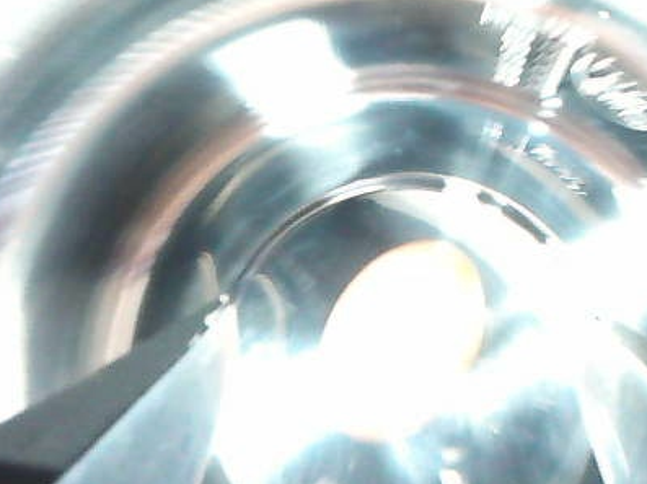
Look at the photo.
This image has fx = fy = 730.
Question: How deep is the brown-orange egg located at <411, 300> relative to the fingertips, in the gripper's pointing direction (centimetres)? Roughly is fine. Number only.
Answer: 12

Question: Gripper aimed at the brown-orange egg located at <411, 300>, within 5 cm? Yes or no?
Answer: no

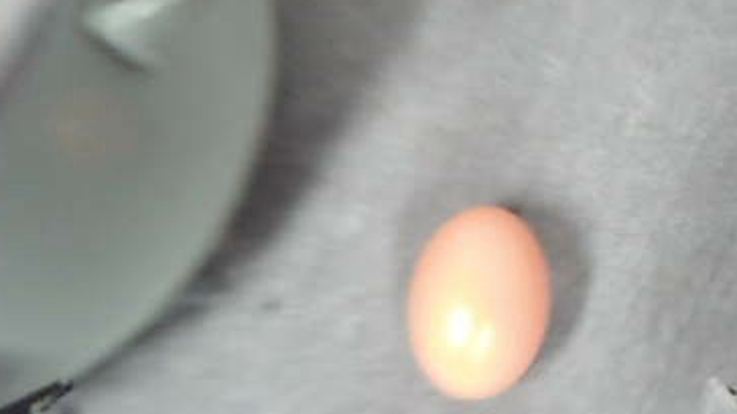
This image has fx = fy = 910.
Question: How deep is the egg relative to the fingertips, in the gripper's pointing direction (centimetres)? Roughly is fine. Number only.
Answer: 13

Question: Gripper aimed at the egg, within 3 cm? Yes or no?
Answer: no

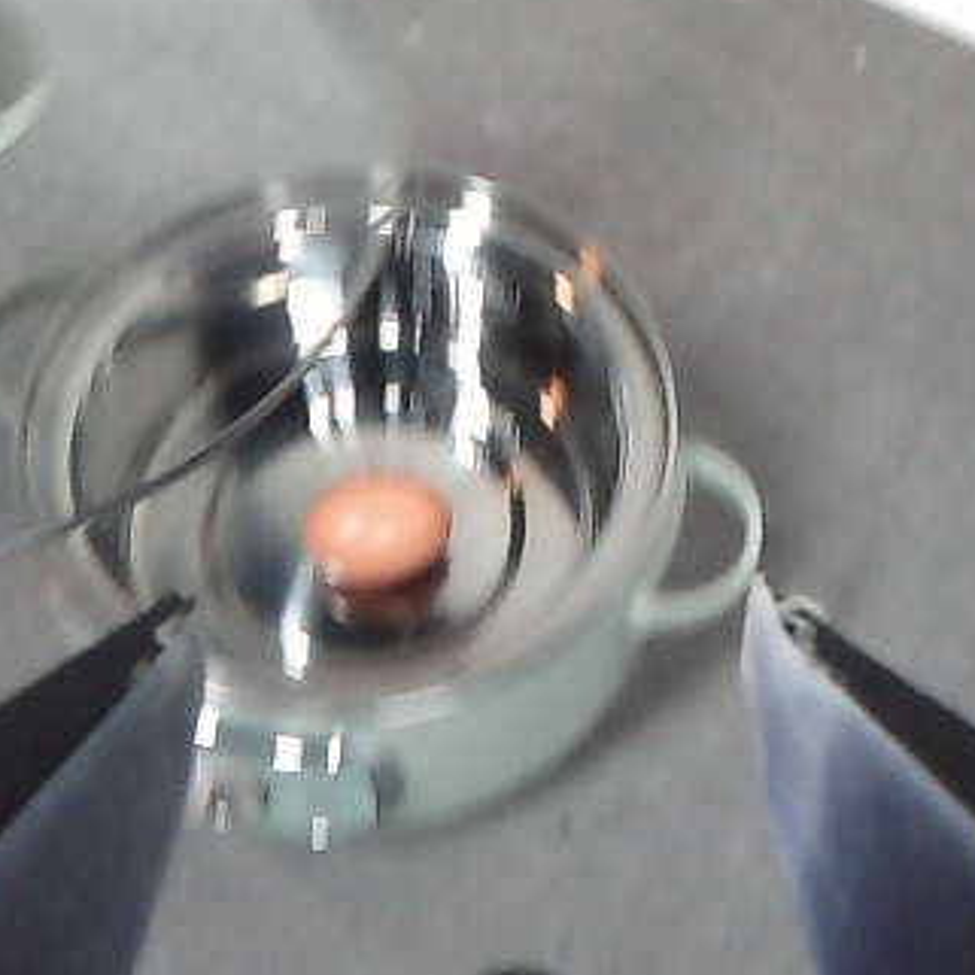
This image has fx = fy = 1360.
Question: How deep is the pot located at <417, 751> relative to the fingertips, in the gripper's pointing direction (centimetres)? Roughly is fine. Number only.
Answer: 26

